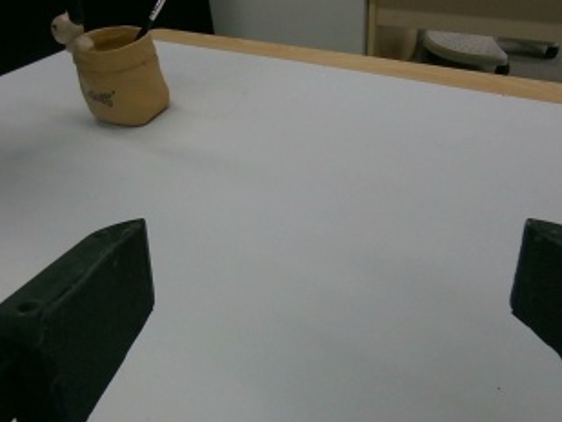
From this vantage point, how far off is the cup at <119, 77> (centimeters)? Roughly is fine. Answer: 37cm
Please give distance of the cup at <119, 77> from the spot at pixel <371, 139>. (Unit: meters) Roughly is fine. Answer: 0.24m
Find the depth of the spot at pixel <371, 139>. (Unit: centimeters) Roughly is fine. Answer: 35cm
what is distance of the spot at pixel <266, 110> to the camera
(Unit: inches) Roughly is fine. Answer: 16in
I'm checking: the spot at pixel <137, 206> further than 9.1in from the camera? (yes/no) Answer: yes
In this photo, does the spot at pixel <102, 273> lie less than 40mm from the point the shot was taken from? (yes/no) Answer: no
